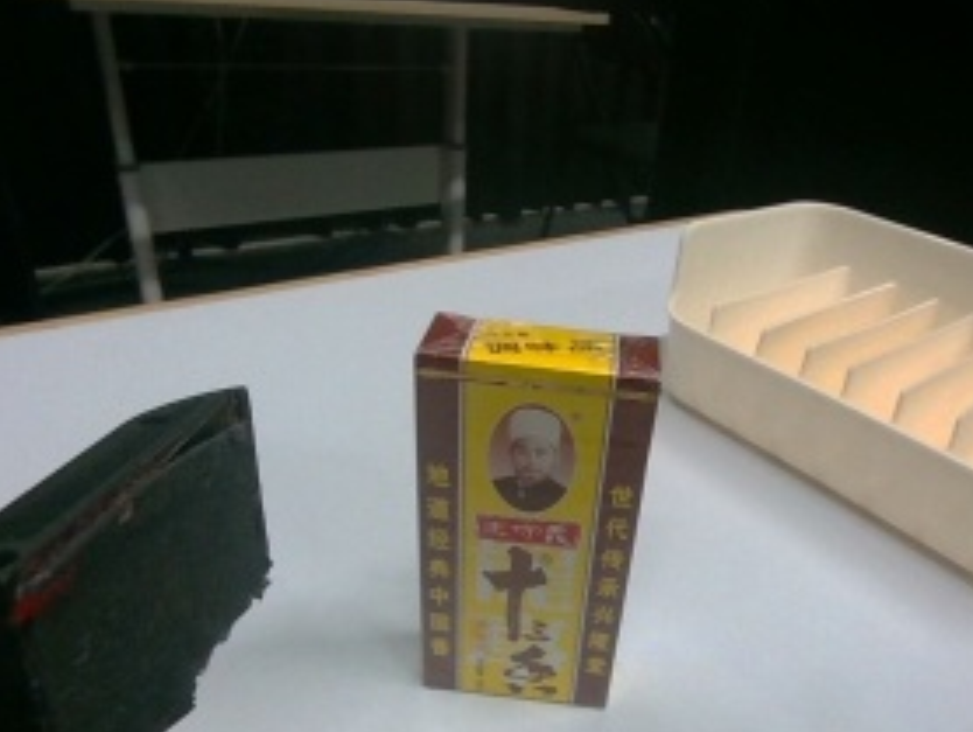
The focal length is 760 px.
Input: To place the box at pixel (537,394) at the tray at pixel (866,344), which direction across the image would it travel, left or right?
Output: right
Input: Is the measured width of the box at pixel (537,394) below 40 mm? (Y/N)
Output: N
Input: To reach where the box at pixel (537,394) sits, must the tray at pixel (866,344) move closer to the camera or farther from the camera?
Output: closer
